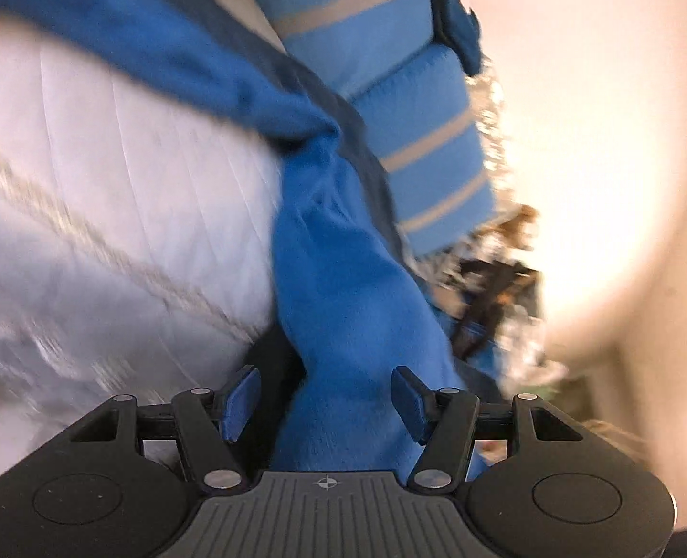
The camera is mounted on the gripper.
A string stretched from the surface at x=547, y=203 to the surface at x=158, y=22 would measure 166.8 cm.
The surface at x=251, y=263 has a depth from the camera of 22.7 cm.
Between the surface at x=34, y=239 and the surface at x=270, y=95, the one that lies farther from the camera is the surface at x=270, y=95.
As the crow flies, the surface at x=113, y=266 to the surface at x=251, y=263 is 10.2 cm.
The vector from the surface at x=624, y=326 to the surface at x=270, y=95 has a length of 392.1 cm.
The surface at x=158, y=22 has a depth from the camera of 14.5 cm.
